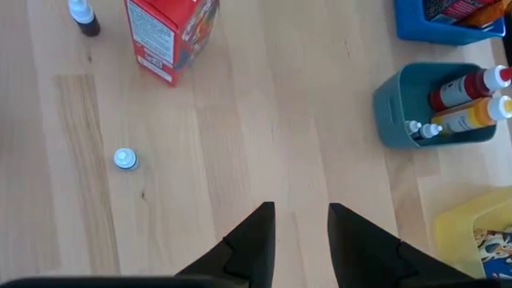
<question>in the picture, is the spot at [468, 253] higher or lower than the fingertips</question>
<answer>lower</answer>
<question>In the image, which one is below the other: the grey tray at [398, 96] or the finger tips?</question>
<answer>the finger tips</answer>
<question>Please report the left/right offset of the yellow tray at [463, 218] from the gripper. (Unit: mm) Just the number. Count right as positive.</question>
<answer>+224</answer>
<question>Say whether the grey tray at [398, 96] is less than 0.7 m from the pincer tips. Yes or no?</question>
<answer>yes</answer>
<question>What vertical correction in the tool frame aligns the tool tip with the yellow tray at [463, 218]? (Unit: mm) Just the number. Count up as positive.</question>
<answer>-139</answer>
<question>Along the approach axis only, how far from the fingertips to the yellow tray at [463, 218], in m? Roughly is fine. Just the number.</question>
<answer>0.23</answer>
